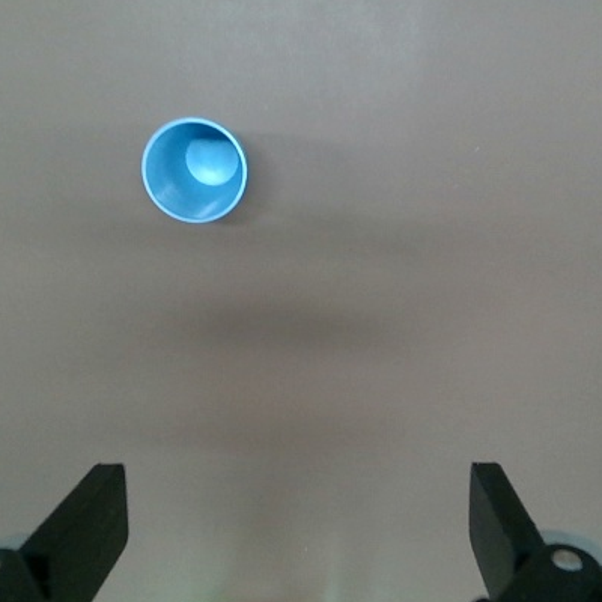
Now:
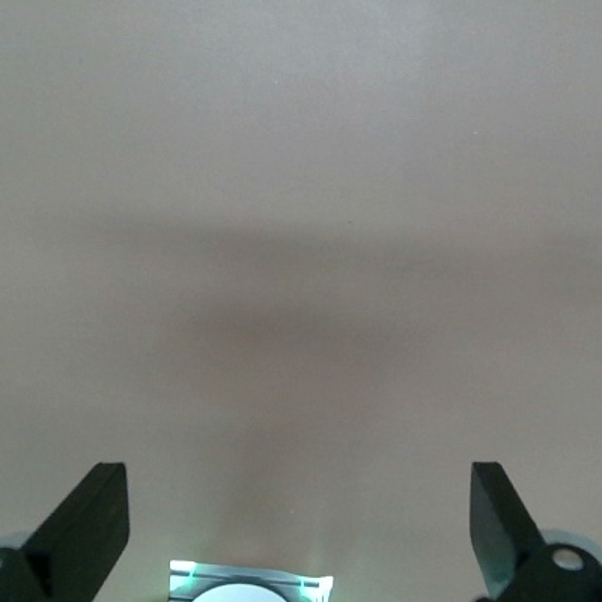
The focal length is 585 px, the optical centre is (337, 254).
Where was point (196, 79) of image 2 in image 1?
[181, 109]
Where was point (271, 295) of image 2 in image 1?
[273, 329]
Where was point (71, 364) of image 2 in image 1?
[66, 413]
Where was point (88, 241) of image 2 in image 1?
[76, 285]
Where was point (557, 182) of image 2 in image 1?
[563, 196]
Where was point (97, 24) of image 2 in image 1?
[72, 58]
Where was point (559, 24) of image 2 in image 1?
[558, 33]
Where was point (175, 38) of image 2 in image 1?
[157, 68]
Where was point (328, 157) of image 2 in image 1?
[325, 183]
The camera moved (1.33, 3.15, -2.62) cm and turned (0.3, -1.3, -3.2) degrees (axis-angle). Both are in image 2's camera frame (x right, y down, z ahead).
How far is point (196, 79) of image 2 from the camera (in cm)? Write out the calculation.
Same point in image 1: (181, 109)
Lens distortion: small
With the camera's turn undone = (181, 109) rotated by (-0.3, 1.3, 3.2) degrees = (203, 105)
Shift in y = 105 - 79 = 26 px
Pixels from centre = 105 - 254 = -149 px
Depth = (focal length * move down - pixels from centre * move ahead) / shift = (585 * 3.15 - (-149) * (-2.62)) / 26 = (1842.75 - 390.38) / 26 = 1452.37 / 26 = 55.9 cm
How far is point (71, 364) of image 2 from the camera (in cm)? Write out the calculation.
Same point in image 1: (66, 413)
Lens distortion: small
With the camera's turn undone = (66, 413) rotated by (-0.3, 1.3, 3.2) degrees = (73, 400)
Shift in y = 400 - 364 = 36 px
Pixels from centre = 400 - 254 = 146 px
Depth = (focal length * move down - pixels from centre * move ahead) / shift = (585 * 3.15 - 146 * (-2.62)) / 36 = (1842.75 - (-382.52)) / 36 = 2225.27 / 36 = 61.8 cm
